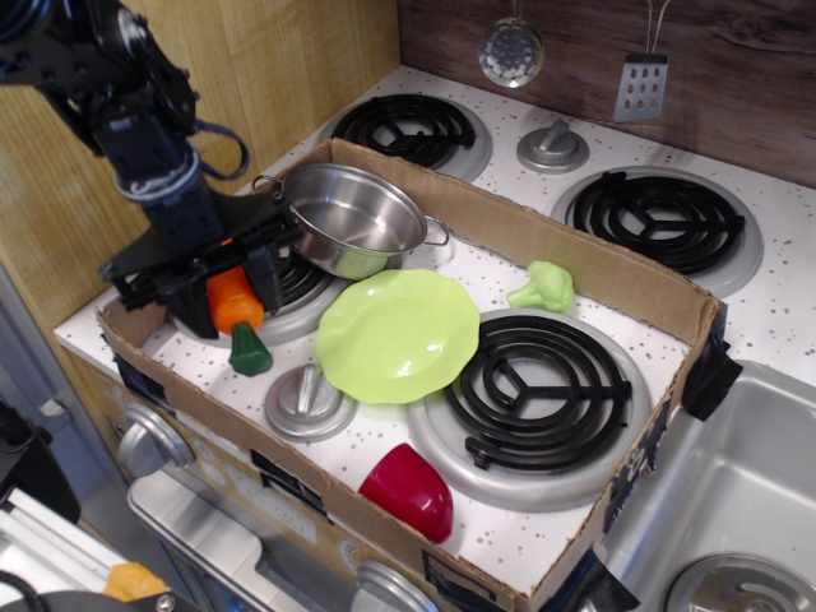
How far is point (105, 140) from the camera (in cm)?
33.1
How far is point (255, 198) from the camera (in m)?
0.401
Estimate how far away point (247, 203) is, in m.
0.399
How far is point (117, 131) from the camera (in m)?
0.328
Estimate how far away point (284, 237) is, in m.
0.410
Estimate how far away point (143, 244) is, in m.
0.395
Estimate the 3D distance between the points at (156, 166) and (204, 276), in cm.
7.9
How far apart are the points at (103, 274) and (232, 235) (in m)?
0.067
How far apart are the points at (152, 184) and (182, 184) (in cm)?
1.4
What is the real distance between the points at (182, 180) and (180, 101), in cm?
3.4
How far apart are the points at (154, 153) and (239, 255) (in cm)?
8.2
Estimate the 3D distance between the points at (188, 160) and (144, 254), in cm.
6.2
